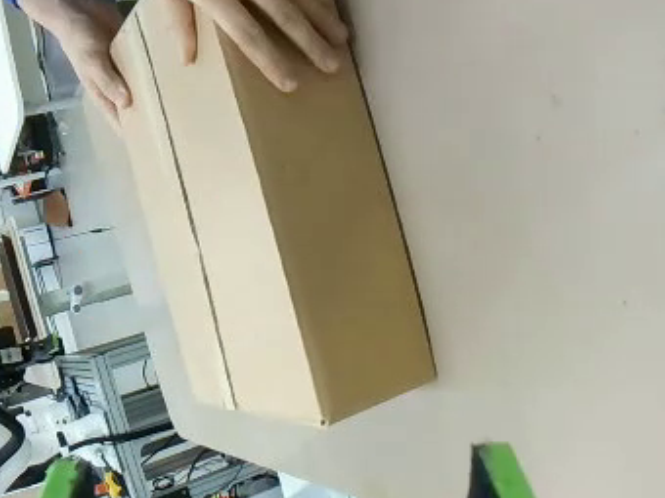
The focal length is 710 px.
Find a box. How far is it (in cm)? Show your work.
Position in the image: (278, 245)
Opposite edges: (219, 32), (327, 423)
Span in the image = sqrt((327 - 219)^2 + (423 - 32)^2) = 406 px
Real span ≈ 27.0 cm
Distance from the camera = focal length * real span / span in the image = 710 * 27.0 / 406 = 47.2 cm
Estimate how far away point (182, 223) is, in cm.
59.0
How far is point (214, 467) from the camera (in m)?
2.513
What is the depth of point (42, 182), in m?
5.391
